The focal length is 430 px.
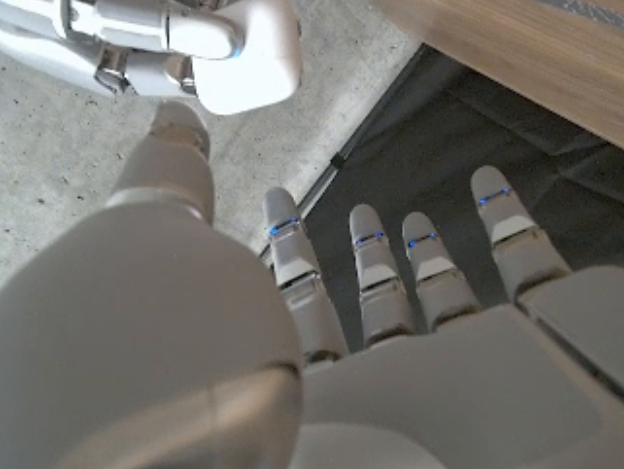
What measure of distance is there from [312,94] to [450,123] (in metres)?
0.278

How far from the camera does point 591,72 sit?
0.416 metres

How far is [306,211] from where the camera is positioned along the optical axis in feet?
3.085

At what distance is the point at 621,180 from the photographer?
1.691ft

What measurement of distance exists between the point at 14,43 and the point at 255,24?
0.419 ft

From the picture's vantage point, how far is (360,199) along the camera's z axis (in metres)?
0.827

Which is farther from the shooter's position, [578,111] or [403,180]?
[403,180]

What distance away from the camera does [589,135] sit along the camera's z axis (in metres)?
0.557

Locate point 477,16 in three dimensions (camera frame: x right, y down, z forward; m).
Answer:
(0.198, -0.238, 0.505)

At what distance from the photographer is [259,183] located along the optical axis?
2.985ft

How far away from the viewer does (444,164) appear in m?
0.713

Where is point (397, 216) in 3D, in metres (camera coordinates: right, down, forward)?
(0.152, -0.028, 0.751)

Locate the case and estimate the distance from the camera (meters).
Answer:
[247, 55], 0.205 meters

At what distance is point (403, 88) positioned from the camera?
2.726 ft

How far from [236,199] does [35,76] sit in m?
0.381

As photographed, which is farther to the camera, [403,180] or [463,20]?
[403,180]

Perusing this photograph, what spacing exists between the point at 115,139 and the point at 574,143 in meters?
0.694

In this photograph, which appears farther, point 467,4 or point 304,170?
point 304,170
